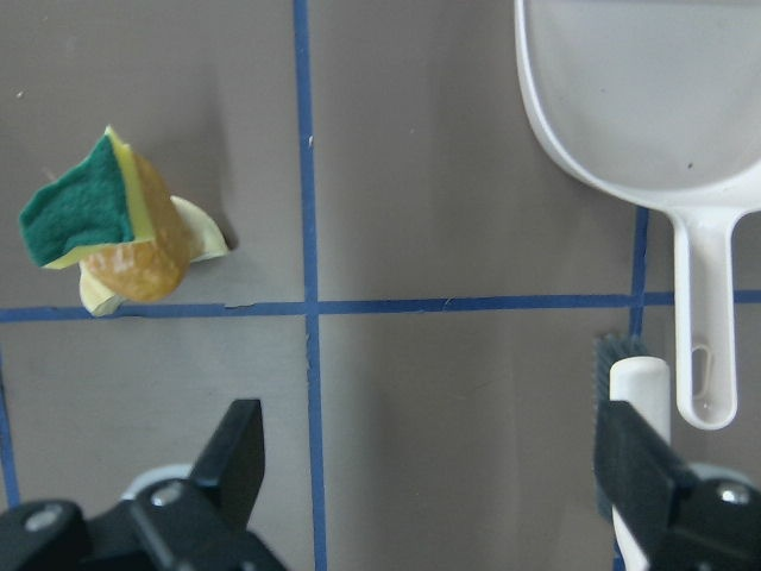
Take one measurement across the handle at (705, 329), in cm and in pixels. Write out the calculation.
Real size ≈ 13.5 cm
Edge pixels: (705, 207), (705, 428)
Size in pixels = 428 − 207 = 221 px
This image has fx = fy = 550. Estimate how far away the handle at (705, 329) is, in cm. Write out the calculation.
Depth = focal length × real size / size in pixels = 550 × 13.5 / 221 = 33.6 cm
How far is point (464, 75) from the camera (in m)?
0.38
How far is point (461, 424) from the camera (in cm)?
41.2
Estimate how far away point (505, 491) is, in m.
0.42
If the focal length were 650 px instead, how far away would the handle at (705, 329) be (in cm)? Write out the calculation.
Depth = focal length × real size / size in pixels = 650 × 13.5 / 221 = 39.7 cm
